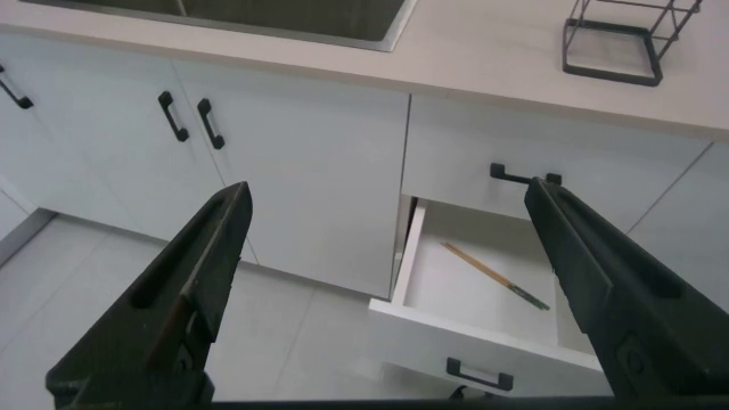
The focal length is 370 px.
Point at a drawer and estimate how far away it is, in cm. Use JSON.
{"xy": [619, 164], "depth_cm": 52.8}
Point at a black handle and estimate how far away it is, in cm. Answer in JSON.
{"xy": [203, 107], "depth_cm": 61.8}
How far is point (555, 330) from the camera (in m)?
0.713
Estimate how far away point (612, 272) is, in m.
0.086
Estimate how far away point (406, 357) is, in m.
0.638
